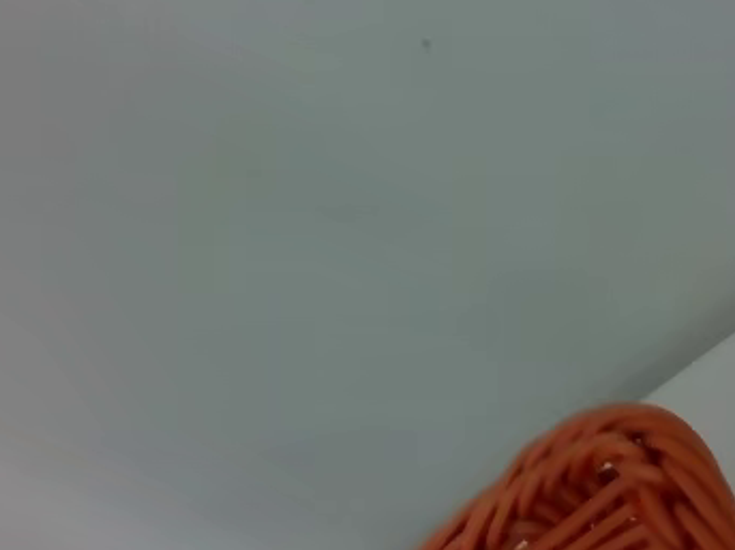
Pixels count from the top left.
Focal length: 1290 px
- Estimate the real-world distance between the surface at (16, 67) and the surface at (703, 326).
- 262 mm
- Tell me the distance from the viewpoint to the surface at (251, 240).
- 480 mm
- Tell me the distance from the viewpoint to the surface at (721, 197).
- 445 mm
- What's the camera depth reading for the surface at (108, 225)?
- 483 mm
- what is distance of the surface at (491, 230) to the camera
- 466 mm
- What distance separates the surface at (491, 230) from the surface at (721, 197)?
- 82 mm
